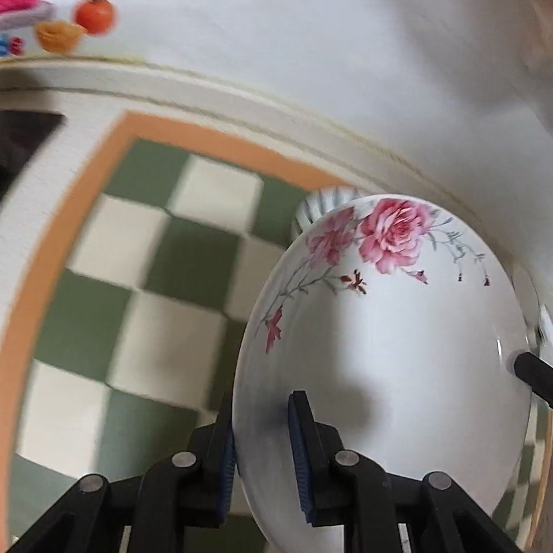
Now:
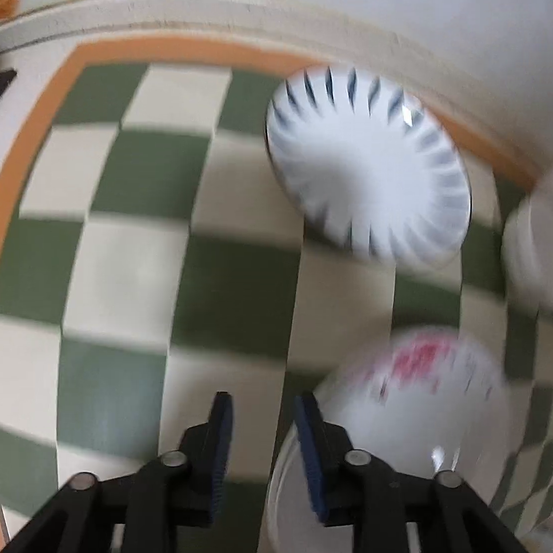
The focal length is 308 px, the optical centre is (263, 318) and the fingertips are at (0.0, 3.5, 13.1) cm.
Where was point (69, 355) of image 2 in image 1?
[109, 412]
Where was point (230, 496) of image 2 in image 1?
[234, 527]
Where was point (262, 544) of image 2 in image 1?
out of view
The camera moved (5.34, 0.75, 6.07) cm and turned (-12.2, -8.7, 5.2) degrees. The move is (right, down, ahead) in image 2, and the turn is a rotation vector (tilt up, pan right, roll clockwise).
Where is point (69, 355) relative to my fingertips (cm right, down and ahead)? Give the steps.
In image 1: (109, 412)
Lens distortion: too large to triangulate
Estimated depth ≈ 18.4 cm
Right of the camera ≈ -13.6 cm
Down from the camera ≈ 2.5 cm
From the fingertips = (right, down, depth) − fingertips = (-13.6, 2.5, 18.4) − (0.0, 3.5, 13.1) = (-13.6, -1.0, 5.3) cm
Is that point where the fingertips would close? no
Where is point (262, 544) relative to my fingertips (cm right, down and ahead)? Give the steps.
In image 1: out of view, so can't triangulate
Estimated depth ≈ 19.9 cm
Right of the camera ≈ 0.0 cm
Down from the camera ≈ 18.1 cm
From the fingertips = (right, down, depth) − fingertips = (0.0, 18.1, 19.9) − (0.0, 3.5, 13.1) = (0.0, 14.6, 6.8) cm
Is that point where the fingertips would close? no
